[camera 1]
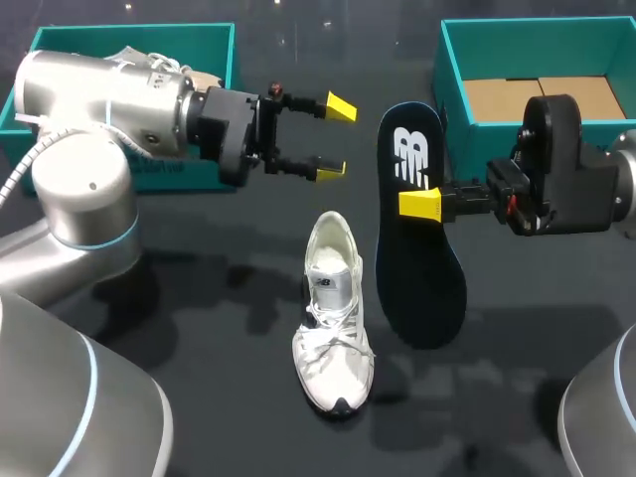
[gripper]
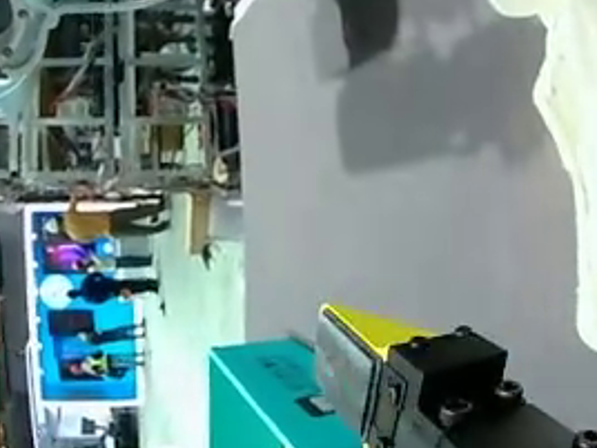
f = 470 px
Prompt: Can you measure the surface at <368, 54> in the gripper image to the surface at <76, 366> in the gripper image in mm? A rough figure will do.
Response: About 7295 mm.

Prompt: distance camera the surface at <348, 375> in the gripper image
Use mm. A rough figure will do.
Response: About 101 mm.

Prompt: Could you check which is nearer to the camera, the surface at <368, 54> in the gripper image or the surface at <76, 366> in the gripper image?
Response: The surface at <368, 54> in the gripper image.

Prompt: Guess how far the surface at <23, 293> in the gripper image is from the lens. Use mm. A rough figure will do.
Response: About 6029 mm.

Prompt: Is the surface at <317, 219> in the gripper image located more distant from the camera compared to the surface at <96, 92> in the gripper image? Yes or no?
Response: No.

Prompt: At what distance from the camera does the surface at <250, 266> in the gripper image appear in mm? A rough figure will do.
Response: About 952 mm.

